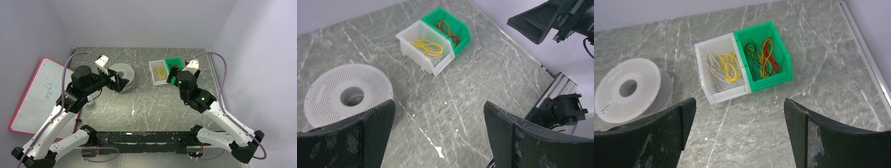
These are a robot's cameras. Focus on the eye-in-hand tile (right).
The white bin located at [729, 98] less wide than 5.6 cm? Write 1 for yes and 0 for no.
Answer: 0
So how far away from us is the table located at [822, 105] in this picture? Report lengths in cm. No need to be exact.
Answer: 41 cm
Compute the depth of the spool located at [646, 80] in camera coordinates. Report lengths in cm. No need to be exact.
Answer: 43 cm
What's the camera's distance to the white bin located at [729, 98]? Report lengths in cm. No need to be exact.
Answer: 42 cm
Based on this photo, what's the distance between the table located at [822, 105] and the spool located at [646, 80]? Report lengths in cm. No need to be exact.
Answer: 50 cm
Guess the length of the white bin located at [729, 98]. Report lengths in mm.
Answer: 185 mm
